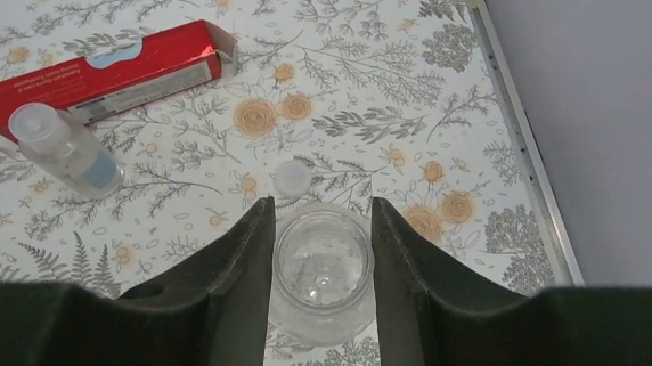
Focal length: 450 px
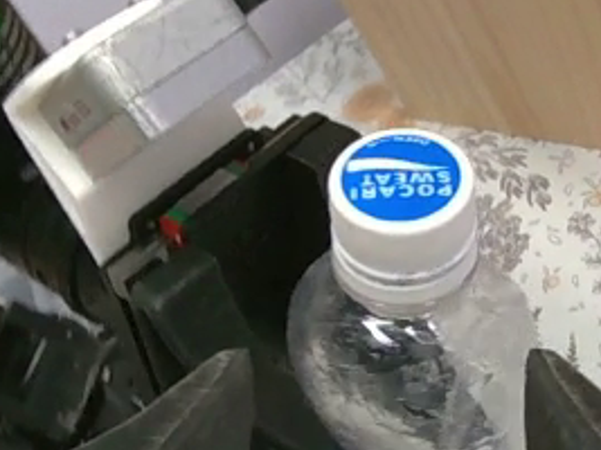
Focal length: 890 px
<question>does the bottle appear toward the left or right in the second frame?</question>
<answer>right</answer>
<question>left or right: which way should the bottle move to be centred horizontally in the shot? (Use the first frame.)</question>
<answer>right</answer>
